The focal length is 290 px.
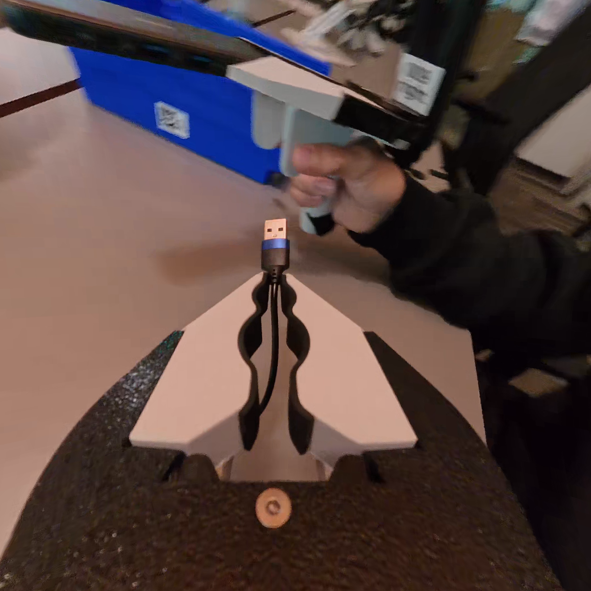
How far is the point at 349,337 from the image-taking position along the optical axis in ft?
0.312

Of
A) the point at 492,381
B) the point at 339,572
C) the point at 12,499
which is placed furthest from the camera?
the point at 492,381

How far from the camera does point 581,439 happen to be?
0.775 ft

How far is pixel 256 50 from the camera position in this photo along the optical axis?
17.7cm

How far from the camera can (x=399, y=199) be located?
0.263 meters

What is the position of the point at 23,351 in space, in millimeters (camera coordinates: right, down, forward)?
(-187, 39, 185)

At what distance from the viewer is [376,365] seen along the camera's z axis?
8.5 cm

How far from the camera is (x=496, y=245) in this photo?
303 mm

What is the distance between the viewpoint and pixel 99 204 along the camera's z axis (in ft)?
0.931

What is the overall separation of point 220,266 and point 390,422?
0.244m

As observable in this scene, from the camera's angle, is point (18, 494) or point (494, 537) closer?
point (494, 537)

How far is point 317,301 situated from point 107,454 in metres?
0.079

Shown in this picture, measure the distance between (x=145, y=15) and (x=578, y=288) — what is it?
0.414 meters

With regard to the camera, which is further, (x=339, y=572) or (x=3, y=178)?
(x=3, y=178)

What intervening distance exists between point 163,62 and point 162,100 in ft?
0.847

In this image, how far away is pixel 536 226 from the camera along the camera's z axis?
8.628 feet

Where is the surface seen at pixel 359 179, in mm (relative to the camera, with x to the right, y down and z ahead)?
(48, -89, 234)

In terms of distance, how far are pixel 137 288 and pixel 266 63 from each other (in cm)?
18.7

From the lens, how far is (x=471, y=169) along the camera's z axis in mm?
1170

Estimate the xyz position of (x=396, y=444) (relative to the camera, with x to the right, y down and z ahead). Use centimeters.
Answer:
(2.2, 3.3, 6.4)

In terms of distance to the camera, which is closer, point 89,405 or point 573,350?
point 89,405

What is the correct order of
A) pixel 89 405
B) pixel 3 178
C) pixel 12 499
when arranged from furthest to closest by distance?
pixel 3 178 > pixel 89 405 > pixel 12 499

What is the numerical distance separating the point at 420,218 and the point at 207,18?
453 millimetres
